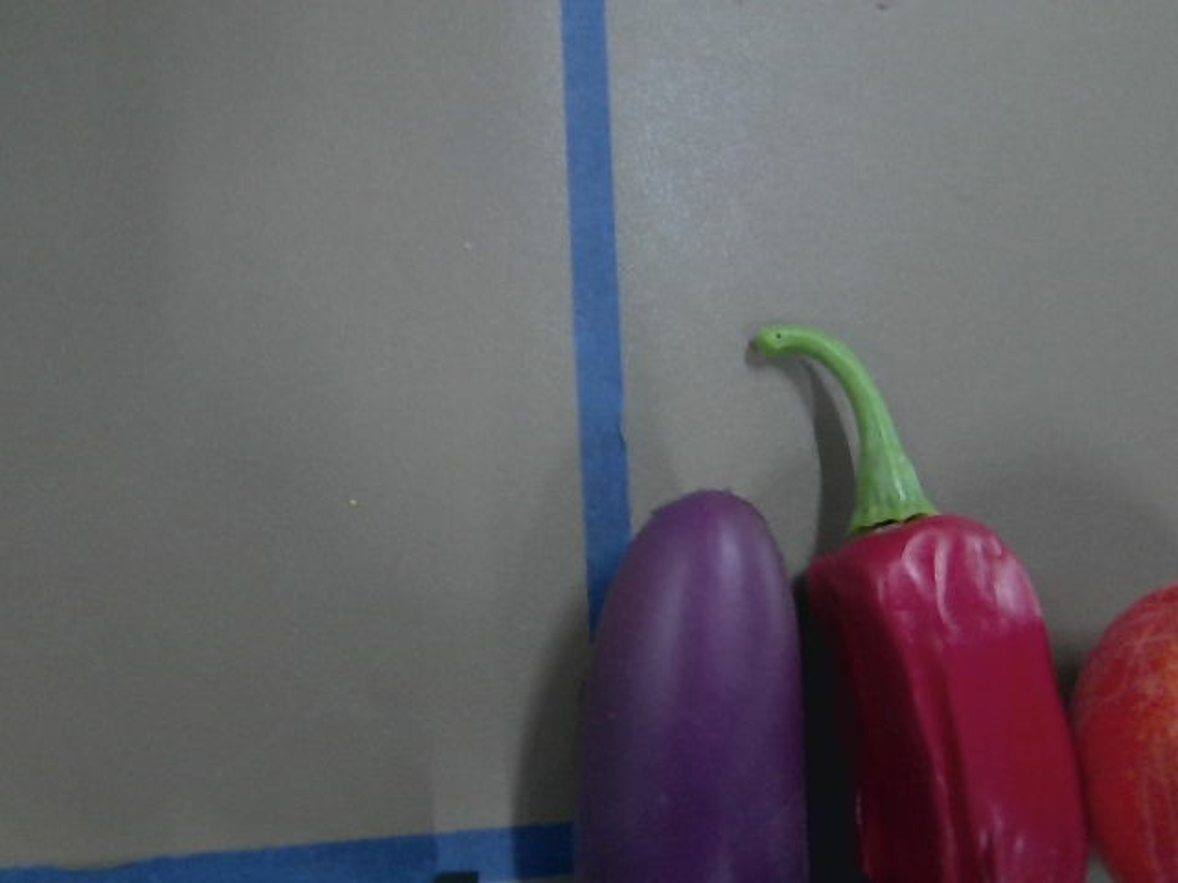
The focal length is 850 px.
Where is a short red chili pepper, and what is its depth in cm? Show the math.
Pixel: (926, 606)
Opposite edges: (821, 625), (1030, 582)
Apparent span = √((1030 - 821)² + (625 - 582)²) = 213 px
Physical span ≈ 4.0 cm
Depth = focal length × physical span / apparent span = 850 × 4.0 / 213 = 16.0 cm
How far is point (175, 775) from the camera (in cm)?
15.6
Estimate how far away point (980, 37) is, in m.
0.211
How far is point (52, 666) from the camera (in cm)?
15.5
